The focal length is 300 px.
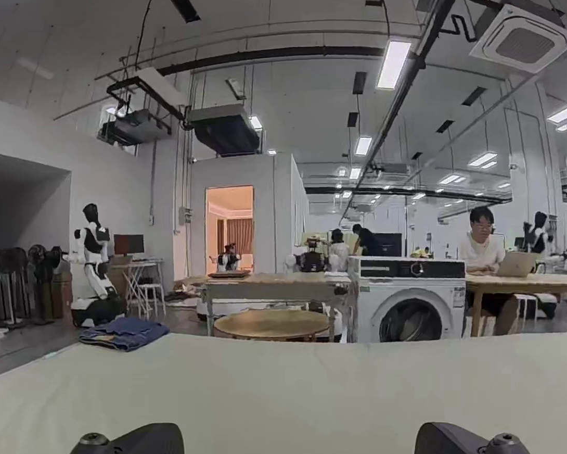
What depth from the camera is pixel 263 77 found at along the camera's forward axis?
6.882 m

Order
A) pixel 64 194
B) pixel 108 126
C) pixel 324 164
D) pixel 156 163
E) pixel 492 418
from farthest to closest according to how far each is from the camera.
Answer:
pixel 324 164
pixel 156 163
pixel 108 126
pixel 64 194
pixel 492 418

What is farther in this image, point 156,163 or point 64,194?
point 156,163

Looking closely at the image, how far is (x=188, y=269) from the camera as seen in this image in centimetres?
647.4

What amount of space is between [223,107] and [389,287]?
4.950m

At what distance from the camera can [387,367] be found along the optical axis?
2.289 feet

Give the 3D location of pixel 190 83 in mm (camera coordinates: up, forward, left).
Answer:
(3274, 6033, 2041)

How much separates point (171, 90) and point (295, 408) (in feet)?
15.812

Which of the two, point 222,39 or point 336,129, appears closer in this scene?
point 222,39

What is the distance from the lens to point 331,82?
23.386ft

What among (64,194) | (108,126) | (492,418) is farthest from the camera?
(108,126)

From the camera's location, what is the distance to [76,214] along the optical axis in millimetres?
4229

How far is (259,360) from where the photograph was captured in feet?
2.538

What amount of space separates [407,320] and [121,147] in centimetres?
669.1

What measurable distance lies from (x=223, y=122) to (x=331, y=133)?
4.760m

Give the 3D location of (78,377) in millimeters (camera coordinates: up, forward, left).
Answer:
(-342, 555, 521)

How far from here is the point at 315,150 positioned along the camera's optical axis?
922.0 centimetres

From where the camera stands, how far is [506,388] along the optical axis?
48.3 centimetres

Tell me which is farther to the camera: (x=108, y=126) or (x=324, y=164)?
(x=324, y=164)

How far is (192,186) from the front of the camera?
6680 millimetres

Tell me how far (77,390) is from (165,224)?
5.878 meters

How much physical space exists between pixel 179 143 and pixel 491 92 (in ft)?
25.723

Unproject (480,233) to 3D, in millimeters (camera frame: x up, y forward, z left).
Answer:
(18, 1981, -1522)
